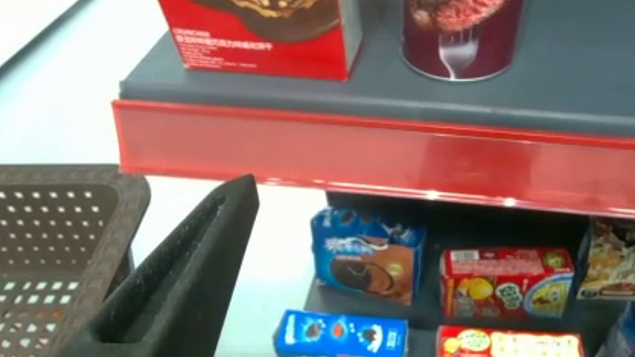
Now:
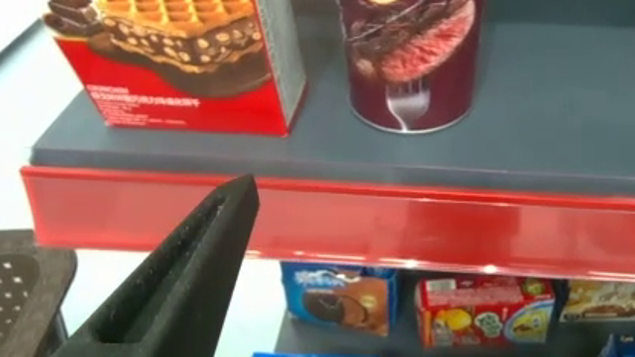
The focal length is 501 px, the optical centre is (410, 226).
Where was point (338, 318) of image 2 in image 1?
[364, 285]
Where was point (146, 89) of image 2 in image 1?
[226, 33]
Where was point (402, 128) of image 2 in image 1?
[451, 77]
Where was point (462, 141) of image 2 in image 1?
[504, 88]
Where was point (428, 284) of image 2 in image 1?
[453, 254]
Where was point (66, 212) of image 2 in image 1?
[148, 142]
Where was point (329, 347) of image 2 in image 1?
[356, 310]
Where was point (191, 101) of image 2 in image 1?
[264, 45]
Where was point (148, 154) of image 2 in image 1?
[224, 92]
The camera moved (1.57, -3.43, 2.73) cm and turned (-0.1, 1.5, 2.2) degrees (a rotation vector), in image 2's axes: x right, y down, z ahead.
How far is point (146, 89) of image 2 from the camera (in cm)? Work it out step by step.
In image 1: (226, 33)
Lens distortion: small
Corrected for the turn = (226, 33) rotated by (0.1, -1.5, -2.2) degrees = (203, 38)
Parallax in x = 203 − 146 = 57 px
Pixels from centre = 203 − 410 = -207 px
Depth = (focal length × move right − pixels from centre × move ahead) / parallax = (501 × 1.57 − (-207) × 2.73) / 57 = (786.57 − (-565.11)) / 57 = 1351.68 / 57 = 23.7 cm
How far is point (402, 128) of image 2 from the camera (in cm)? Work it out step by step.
In image 1: (451, 77)
Lens distortion: small
Corrected for the turn = (451, 77) rotated by (0.1, -1.5, -2.2) degrees = (432, 75)
Parallax in y = 75 − 128 = -53 px
Pixels from centre = 75 − 226 = -151 px
Depth = (focal length × move down − pixels from centre × move ahead) / parallax = (501 × (-3.43) − (-151) × 2.73) / (-53) = (-1718.43 − (-412.23)) / (-53) = -1306.2 / (-53) = 24.6 cm
